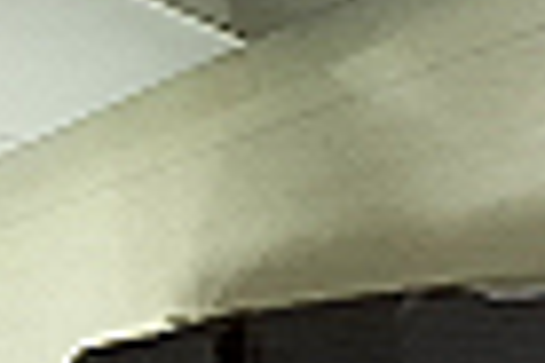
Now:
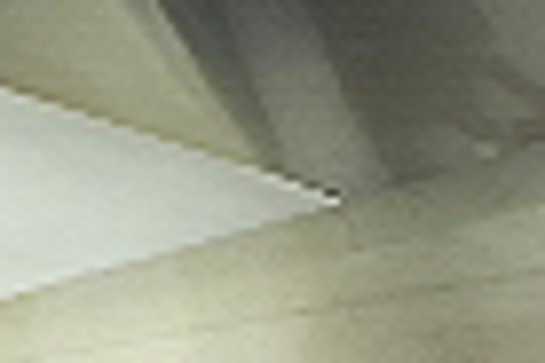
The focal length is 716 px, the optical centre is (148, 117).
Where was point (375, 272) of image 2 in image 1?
[273, 102]
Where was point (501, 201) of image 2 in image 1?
[370, 29]
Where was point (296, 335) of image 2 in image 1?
[211, 165]
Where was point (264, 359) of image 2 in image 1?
[186, 190]
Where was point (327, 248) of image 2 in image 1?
[233, 90]
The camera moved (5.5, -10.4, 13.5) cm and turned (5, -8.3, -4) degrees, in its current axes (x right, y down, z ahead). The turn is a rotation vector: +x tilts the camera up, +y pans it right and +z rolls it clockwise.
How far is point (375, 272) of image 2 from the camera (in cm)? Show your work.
Match in image 1: (273, 102)
Lens distortion: small
With the camera's turn undone = (273, 102) rotated by (-5, 8.3, 4) degrees = (382, 178)
Shift in y = 178 - 272 = -94 px
Pixels from centre = 178 - 117 = 61 px
Depth = (focal length * move down - pixels from centre * move ahead) / shift = (716 * (-10.4) - 61 * 13.5) / (-94) = (-7446.4 - 823.5) / (-94) = -8269.9 / (-94) = 88.0 cm
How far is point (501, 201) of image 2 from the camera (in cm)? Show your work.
Match in image 1: (370, 29)
Lens distortion: small
With the camera's turn undone = (370, 29) rotated by (-5, 8.3, 4) degrees = (492, 109)
Shift in y = 109 - 201 = -92 px
Pixels from centre = 109 - 117 = -8 px
Depth = (focal length * move down - pixels from centre * move ahead) / shift = (716 * (-10.4) - (-8) * 13.5) / (-92) = (-7446.4 - (-108)) / (-92) = -7338.4 / (-92) = 79.8 cm
